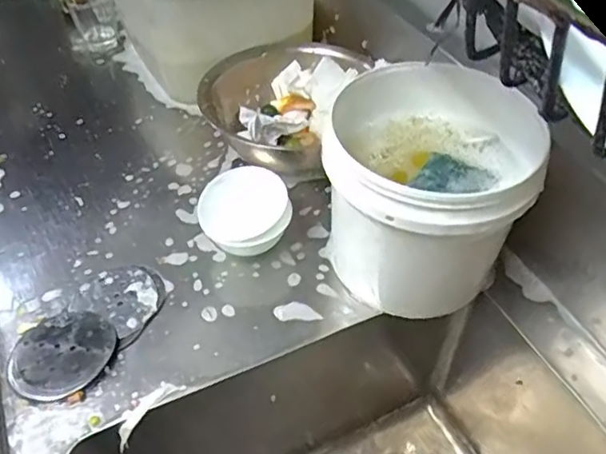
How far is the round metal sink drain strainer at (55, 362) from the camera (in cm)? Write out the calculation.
Edges: (11, 387), (111, 323)
Physical span ≈ 12.8 cm
Span in the image = √((111 − 11)² + (387 − 323)²) = 119 px
Focal length ≈ 590 px
Depth = focal length × physical span / span in the image = 590 × 12.8 / 119 = 63.5 cm
